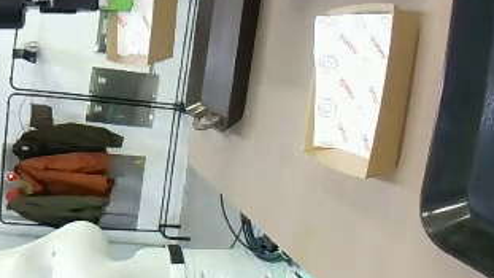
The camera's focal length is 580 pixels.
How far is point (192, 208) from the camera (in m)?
4.401
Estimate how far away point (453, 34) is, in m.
0.356
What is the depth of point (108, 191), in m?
4.446
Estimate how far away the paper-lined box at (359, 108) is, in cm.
52.2
